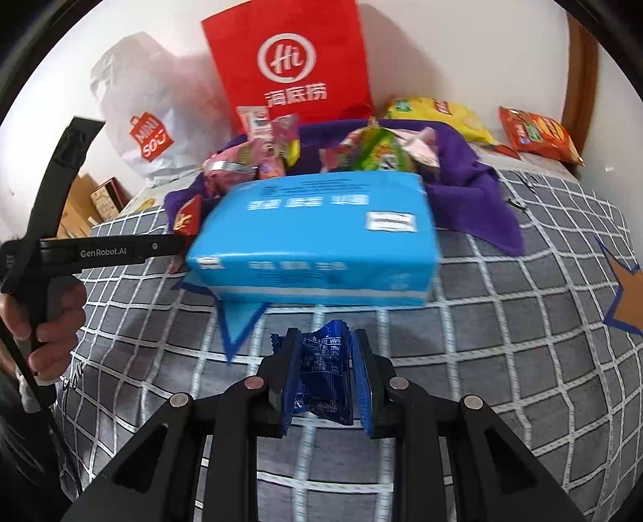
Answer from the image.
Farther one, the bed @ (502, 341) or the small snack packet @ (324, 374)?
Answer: It's the bed.
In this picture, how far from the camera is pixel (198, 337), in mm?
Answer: Roughly 171 millimetres from the viewpoint.
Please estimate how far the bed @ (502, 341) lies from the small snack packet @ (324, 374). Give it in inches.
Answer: Roughly 4.8 inches in a straight line.
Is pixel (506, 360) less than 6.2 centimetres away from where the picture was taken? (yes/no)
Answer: No.
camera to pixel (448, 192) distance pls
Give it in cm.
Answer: 17.8 centimetres.
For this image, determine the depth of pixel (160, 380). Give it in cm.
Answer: Roughly 14.7 centimetres from the viewpoint.
